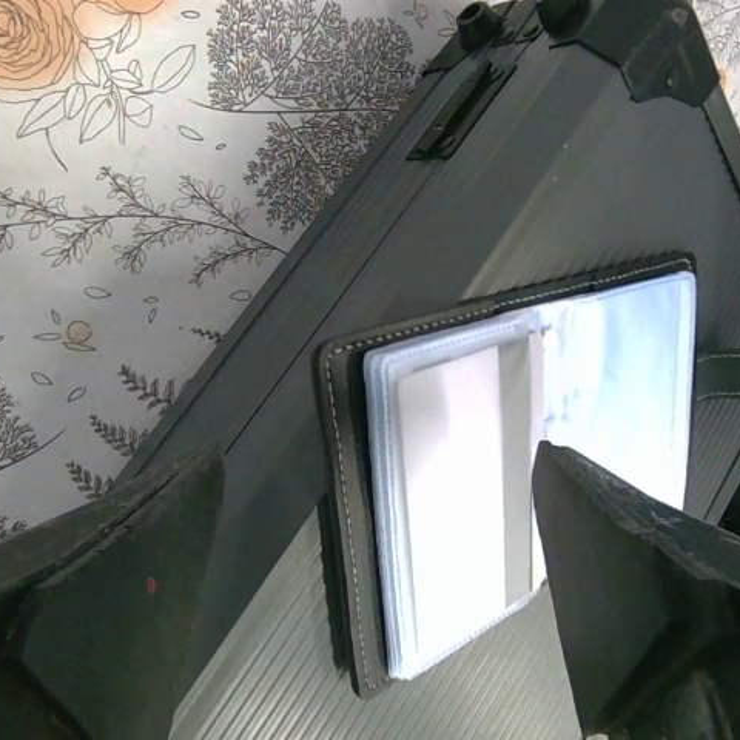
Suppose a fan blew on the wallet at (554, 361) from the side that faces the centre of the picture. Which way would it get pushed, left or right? right
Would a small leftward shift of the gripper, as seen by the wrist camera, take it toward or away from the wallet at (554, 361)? away from
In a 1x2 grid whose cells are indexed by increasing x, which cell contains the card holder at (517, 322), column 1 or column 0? column 1
